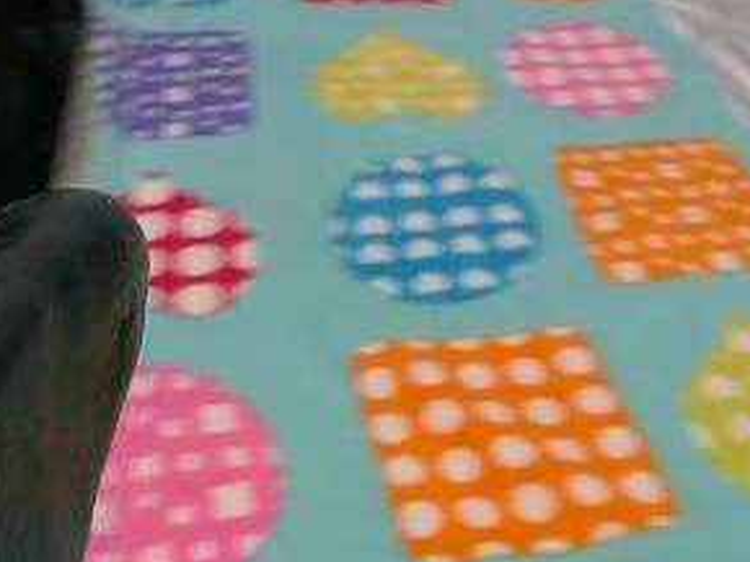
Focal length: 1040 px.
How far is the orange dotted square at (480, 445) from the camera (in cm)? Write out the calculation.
Actual span ~ 13.6 cm
Edge pixels: (381, 472), (623, 407)
Apparent span = sqrt((623 - 381)**2 + (472 - 407)**2) = 251 px
Depth = focal length * actual span / apparent span = 1040 * 13.6 / 251 = 56.4 cm
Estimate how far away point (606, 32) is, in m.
0.88
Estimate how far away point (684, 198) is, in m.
0.71
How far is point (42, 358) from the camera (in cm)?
7.4
